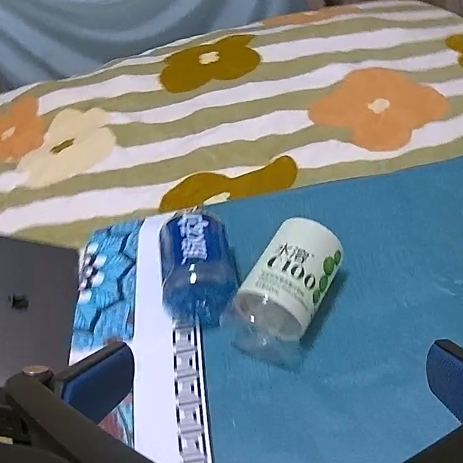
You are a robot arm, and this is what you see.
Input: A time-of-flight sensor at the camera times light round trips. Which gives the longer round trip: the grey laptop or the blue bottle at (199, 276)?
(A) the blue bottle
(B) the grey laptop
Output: B
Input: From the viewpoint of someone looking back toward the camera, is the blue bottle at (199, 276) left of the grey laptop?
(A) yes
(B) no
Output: A
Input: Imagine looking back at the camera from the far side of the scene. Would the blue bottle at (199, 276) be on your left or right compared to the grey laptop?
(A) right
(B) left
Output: B
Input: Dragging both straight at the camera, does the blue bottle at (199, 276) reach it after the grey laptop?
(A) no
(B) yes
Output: A
